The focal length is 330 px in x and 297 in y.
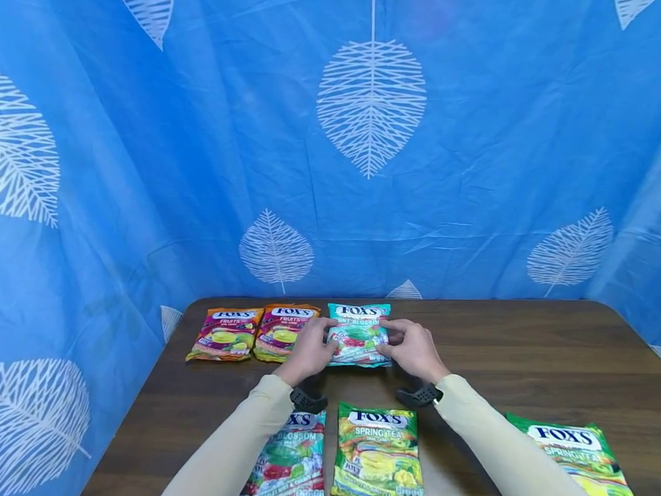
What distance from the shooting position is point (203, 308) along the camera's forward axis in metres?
0.788

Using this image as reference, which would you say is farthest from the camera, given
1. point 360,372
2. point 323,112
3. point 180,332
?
point 180,332

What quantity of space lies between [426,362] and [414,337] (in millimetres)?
54

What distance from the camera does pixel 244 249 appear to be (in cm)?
71.4

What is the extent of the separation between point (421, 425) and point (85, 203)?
2.196 ft

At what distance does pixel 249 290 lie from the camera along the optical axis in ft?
2.689

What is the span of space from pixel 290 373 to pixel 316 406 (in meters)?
0.067

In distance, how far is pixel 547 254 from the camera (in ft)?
2.308

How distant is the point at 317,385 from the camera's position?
2.032 ft

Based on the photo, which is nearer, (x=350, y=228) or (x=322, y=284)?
(x=350, y=228)

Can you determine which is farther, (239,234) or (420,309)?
(420,309)

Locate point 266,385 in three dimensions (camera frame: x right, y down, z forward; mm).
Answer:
(-96, 227, 488)

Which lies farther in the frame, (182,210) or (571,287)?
(571,287)

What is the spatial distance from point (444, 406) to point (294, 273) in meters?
0.425

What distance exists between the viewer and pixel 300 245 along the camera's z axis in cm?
71.3

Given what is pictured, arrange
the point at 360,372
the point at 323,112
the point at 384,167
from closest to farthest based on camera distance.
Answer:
the point at 323,112 < the point at 384,167 < the point at 360,372

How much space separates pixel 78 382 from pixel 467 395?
56.7 cm

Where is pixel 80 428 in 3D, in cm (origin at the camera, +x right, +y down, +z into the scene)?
(-37.0, 29.7, 47.7)

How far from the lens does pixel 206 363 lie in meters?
0.660

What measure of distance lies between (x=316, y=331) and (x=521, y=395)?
0.383 metres

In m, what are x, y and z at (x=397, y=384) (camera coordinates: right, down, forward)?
(0.127, 0.288, 0.626)

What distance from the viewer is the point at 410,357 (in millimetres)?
530

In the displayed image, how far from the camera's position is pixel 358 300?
839mm
